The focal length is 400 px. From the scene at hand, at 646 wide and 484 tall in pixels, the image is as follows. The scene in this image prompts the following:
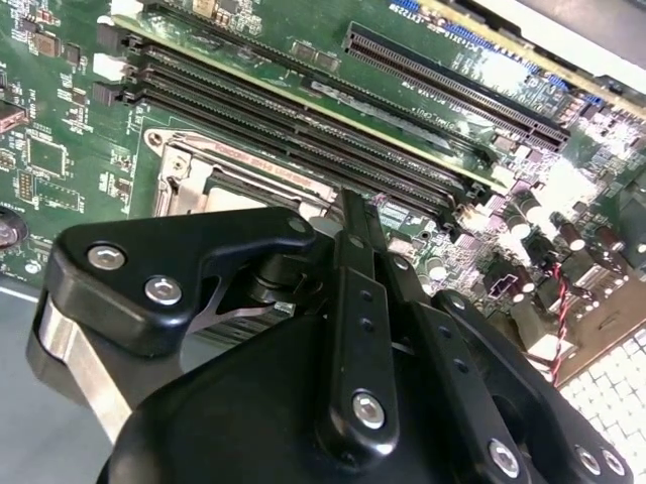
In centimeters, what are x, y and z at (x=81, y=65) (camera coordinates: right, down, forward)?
(-9.2, -6.7, 15.2)

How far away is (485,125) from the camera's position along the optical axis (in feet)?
0.507

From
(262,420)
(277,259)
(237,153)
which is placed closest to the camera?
(262,420)

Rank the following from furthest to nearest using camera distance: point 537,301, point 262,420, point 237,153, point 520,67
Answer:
point 537,301, point 237,153, point 520,67, point 262,420

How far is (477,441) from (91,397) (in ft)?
0.223

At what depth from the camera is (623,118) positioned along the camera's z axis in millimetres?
150

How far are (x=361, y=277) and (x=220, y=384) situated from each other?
1.77 inches

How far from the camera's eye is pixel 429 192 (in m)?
0.168

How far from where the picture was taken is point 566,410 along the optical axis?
9.0 cm

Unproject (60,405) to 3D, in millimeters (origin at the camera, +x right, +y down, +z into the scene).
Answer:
(-125, 80, 189)

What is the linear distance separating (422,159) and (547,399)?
0.321 ft

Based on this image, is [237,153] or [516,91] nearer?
[516,91]

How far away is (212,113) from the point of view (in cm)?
15.6

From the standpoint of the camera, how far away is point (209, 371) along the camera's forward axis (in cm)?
6.6

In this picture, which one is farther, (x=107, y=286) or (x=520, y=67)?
(x=520, y=67)

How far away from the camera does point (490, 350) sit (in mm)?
102

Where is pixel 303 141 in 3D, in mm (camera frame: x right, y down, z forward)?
(-7, -39, 160)

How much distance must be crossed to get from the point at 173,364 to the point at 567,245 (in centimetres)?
16.9

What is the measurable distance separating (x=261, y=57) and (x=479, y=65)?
0.255 ft

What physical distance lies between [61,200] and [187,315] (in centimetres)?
15.8

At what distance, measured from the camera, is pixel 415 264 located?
19.6cm

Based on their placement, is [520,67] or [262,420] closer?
[262,420]

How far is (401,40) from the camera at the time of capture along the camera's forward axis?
0.139m
